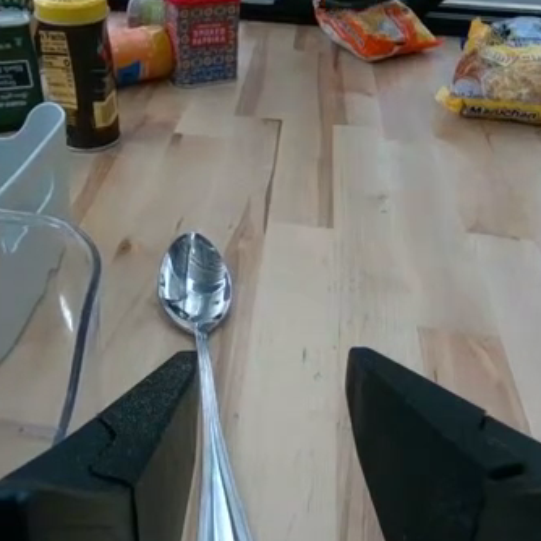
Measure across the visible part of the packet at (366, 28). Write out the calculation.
True size ≈ 11.9 cm
Opposite edges: (321, 26), (429, 33)
Apparent size = sqrt((429 - 321)^2 + (33 - 26)^2) = 108 px
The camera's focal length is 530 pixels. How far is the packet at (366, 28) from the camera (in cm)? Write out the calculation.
Distance = focal length * true size / apparent size = 530 * 11.9 / 108 = 58.4 cm
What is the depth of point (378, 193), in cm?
37.3
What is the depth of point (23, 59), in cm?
39.3
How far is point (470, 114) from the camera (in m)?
0.468
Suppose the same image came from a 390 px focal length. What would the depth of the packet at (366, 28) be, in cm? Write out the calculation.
Distance = focal length * true size / apparent size = 390 * 11.9 / 108 = 43.0 cm
